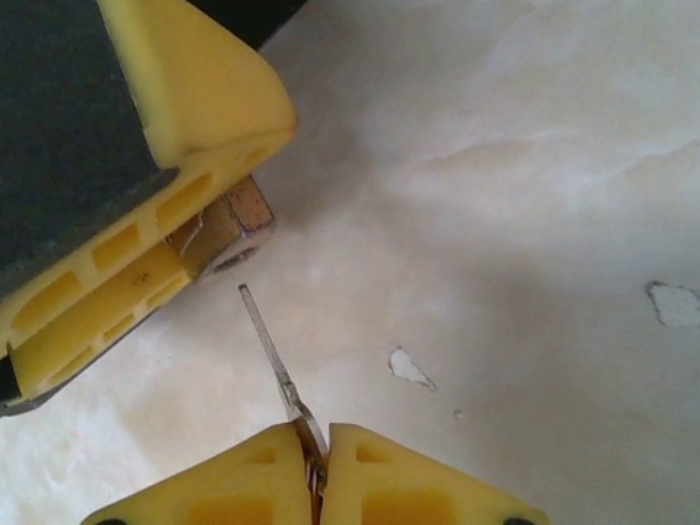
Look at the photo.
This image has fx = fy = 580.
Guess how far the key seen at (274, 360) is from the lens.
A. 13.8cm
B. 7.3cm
A
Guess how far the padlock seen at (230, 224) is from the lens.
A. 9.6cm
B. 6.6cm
A
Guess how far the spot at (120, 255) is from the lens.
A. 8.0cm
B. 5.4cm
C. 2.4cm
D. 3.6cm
A
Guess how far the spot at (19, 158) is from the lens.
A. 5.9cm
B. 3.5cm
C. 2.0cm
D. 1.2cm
A
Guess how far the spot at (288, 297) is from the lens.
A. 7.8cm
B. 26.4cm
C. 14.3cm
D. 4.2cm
C
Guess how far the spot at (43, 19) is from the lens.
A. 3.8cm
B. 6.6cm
B
